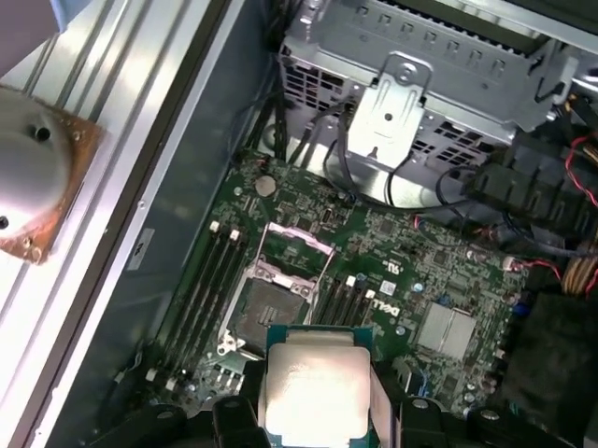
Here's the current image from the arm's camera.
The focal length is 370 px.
What's the depth to pixel 221,385 (meters)? Format: JSON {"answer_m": 0.346}
What's the z-distance of the motherboard socket located at 272,302 from the camera (meters)? Format: JSON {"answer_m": 0.350}
Does the camera see pixel 263,266 from a shorter distance than pixel 490,109? Format: JSON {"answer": false}
